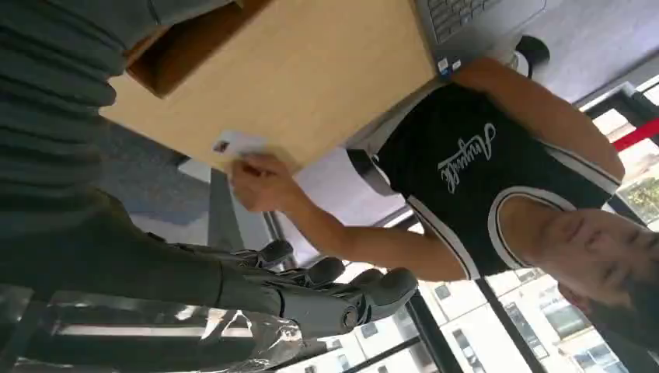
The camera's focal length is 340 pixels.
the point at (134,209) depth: 185 centimeters.
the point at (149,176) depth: 170 centimeters.
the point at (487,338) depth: 304 centimeters.
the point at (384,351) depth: 348 centimeters.
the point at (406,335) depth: 342 centimeters.
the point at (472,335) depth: 310 centimeters.
